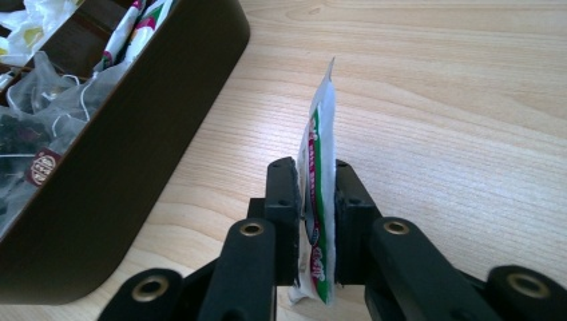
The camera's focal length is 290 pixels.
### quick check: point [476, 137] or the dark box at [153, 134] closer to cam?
Point [476, 137]

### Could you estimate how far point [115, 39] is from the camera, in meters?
0.201 meters

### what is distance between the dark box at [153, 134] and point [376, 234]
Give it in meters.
0.145 meters

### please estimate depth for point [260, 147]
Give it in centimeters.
18.2 centimeters

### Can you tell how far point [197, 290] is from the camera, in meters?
0.062 meters

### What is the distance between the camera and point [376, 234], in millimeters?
67 millimeters

